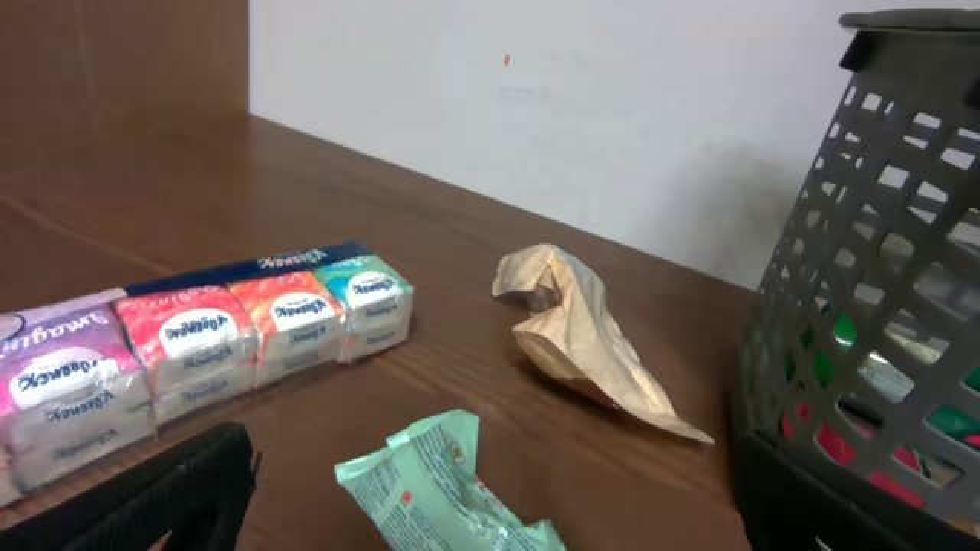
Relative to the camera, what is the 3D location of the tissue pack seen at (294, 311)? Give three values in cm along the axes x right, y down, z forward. (-11.8, 2.1, 29.5)
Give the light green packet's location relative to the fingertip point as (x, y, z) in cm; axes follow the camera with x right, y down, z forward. (-3.7, 6.5, 14.0)
